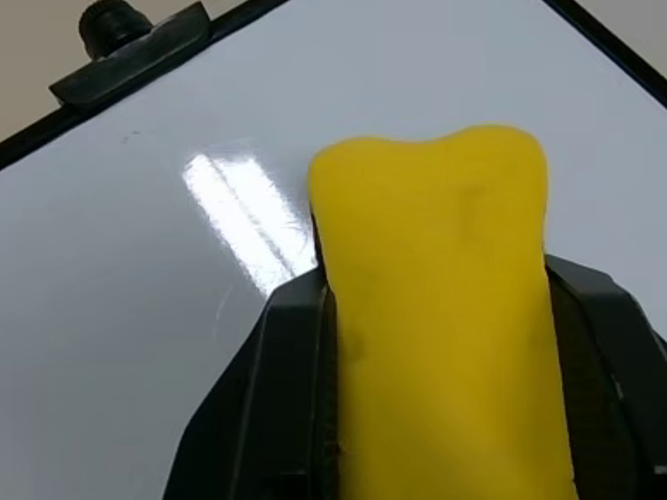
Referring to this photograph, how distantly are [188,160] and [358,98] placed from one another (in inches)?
1.23

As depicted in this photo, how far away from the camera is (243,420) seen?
0.221 feet

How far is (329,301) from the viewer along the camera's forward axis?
0.089 m

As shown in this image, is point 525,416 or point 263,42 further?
point 263,42

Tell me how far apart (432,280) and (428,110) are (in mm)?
39

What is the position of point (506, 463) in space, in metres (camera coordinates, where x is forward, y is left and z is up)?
(0.078, -0.020, -0.025)

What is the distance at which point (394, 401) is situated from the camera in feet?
0.270

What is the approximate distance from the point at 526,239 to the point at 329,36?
55 mm

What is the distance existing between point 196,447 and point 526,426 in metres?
0.039

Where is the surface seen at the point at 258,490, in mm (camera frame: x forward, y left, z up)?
(62, 7, -22)

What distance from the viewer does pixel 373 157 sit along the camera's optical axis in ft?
0.332

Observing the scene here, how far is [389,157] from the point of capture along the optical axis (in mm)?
101

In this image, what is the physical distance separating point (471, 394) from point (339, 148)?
0.138 feet

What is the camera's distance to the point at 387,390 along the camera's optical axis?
8.3cm

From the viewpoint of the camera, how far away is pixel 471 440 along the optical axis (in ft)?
0.260

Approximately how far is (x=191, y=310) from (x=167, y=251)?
0.035 feet

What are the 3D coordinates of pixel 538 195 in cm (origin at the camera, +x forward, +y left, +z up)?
(9.7, -3.0, 0.8)

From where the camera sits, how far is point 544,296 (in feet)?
0.295

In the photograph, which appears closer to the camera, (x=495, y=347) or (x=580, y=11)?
(x=495, y=347)

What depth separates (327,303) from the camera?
89mm
